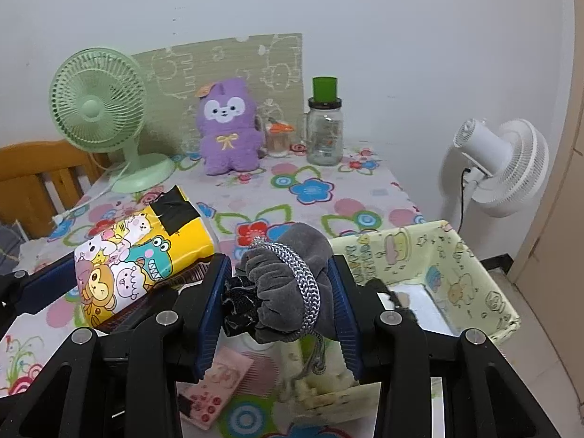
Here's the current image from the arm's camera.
If the gripper were directly over the white fan but should be over the purple plush, which way should it shift to correct the error, left or right? Answer: Left.
If this photo were rotated 180 degrees, which side of the white fan would the purple plush be on: left or right? Answer: Right.
